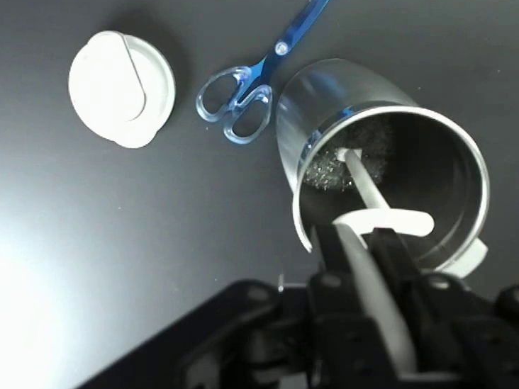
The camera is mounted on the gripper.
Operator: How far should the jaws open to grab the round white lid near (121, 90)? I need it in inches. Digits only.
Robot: 3.5
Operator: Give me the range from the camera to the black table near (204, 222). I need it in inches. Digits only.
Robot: 19.0
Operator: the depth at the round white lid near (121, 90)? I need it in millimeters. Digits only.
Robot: 429
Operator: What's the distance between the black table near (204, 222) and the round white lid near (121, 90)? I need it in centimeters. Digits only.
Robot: 13.9
